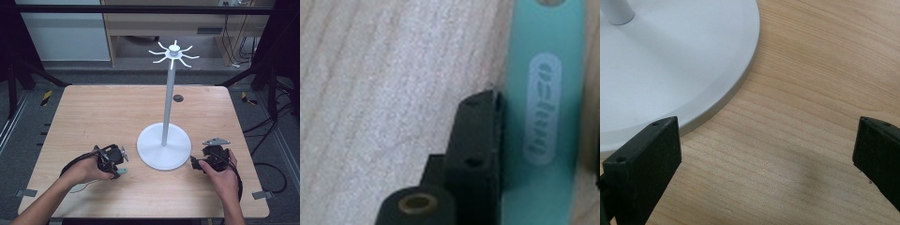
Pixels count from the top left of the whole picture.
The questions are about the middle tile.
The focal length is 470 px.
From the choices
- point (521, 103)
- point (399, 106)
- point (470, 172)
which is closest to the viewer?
point (470, 172)

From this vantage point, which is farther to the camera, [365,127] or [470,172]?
[365,127]

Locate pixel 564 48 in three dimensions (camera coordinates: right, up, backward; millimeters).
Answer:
(25, 14, -99)

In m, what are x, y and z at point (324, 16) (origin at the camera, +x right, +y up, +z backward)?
(-0.029, 0.023, -0.112)

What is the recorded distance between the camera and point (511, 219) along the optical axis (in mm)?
92

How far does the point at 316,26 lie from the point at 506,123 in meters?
0.05

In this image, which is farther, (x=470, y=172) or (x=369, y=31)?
(x=369, y=31)

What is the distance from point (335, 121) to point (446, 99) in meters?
0.03

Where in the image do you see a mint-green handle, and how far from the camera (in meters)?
[541,157], 0.089 meters

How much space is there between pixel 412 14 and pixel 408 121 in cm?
2.5

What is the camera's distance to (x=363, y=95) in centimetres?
11.4

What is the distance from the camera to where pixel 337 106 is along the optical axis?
115 mm

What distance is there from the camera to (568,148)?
3.51 inches

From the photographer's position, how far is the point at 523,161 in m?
0.09

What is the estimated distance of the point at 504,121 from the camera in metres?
0.09

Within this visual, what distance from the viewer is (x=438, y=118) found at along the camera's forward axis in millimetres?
112

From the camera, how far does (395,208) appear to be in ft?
0.23
